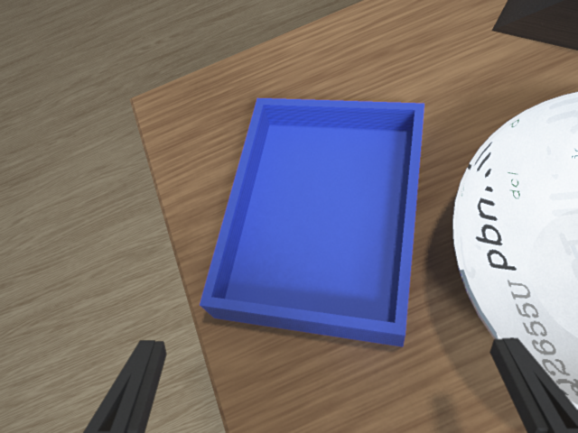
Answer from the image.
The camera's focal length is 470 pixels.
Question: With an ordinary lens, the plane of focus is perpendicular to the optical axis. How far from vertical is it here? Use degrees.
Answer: 61

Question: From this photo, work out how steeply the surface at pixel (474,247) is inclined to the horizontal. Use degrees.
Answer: 47

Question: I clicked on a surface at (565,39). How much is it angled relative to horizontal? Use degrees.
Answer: 90

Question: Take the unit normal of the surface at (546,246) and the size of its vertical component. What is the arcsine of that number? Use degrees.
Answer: 90

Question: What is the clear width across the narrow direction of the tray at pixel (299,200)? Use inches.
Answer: 3

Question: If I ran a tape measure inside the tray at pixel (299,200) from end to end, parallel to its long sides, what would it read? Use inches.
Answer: 4

